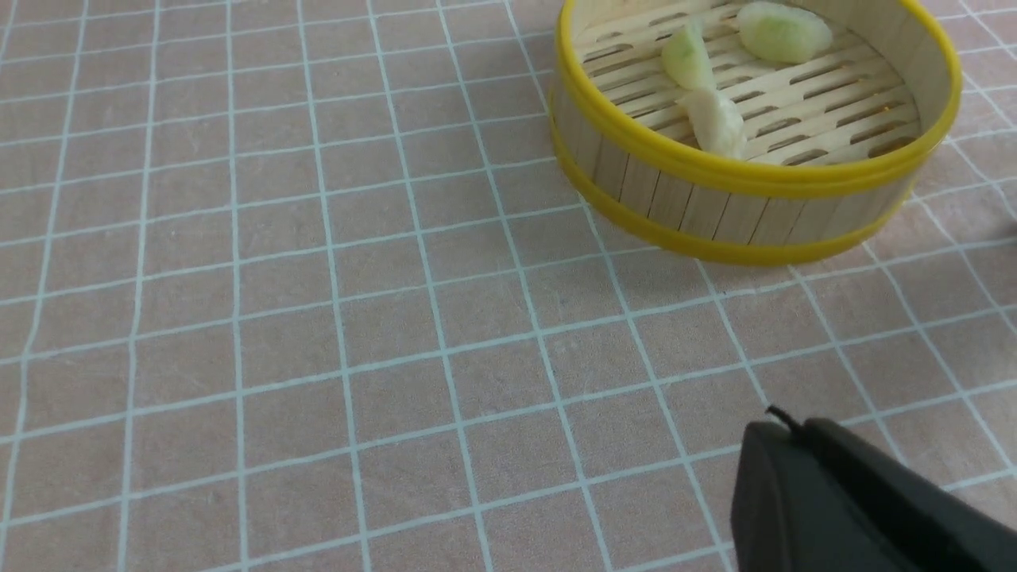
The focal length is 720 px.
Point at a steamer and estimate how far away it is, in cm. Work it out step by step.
Pixel: (755, 214)
Opposite edges: (551, 133), (948, 133)
Apparent size = 948 - 551 = 397 px
Physical size ≈ 20.4 cm
Distance from the camera = focal length × physical size / apparent size = 720 × 20.4 / 397 = 37.0 cm
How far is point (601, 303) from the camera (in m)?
0.371
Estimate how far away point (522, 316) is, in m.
0.365
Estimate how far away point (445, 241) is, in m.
0.392
